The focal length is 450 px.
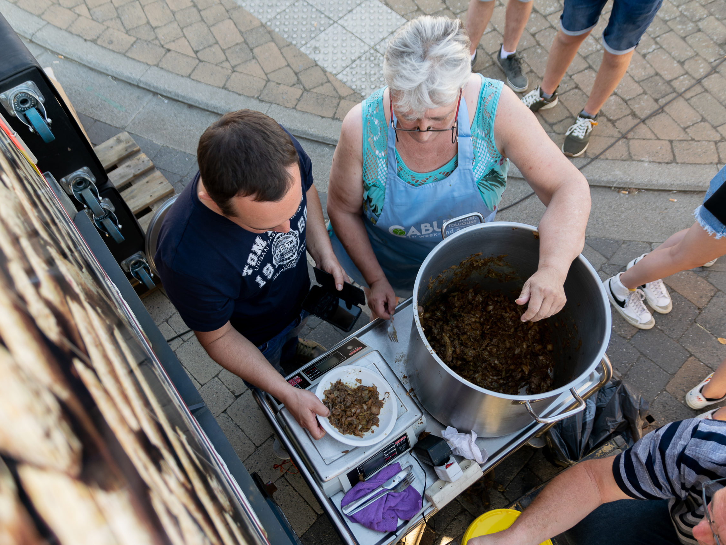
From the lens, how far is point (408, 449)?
1.74 meters

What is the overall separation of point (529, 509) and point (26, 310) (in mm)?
1920

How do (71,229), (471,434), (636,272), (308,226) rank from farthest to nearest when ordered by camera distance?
(636,272) > (308,226) > (471,434) > (71,229)

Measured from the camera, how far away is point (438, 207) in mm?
2031

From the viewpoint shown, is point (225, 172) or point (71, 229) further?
point (225, 172)

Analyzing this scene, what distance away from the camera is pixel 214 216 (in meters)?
1.65

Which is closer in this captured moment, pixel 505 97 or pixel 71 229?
pixel 71 229

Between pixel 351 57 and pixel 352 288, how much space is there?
328cm

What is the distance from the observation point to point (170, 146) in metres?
4.06

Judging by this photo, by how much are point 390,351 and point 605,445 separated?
5.81 ft

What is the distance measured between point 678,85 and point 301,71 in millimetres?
3583

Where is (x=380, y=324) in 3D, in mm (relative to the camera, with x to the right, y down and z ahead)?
(79, 240, 2051)

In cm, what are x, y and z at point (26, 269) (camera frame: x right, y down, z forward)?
(-43, 0, 56)

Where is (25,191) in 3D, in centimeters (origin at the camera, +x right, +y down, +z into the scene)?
(-61, -15, 80)

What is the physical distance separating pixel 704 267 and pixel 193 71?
480 cm

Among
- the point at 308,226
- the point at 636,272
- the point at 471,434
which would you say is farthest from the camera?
the point at 636,272

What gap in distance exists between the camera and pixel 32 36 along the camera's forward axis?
4.42 metres

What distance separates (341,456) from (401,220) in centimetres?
105

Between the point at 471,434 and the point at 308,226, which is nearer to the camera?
the point at 471,434

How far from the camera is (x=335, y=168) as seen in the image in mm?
2050

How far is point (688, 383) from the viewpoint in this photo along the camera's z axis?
317 cm

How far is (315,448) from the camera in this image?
162 centimetres

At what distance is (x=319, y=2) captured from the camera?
4.73 meters
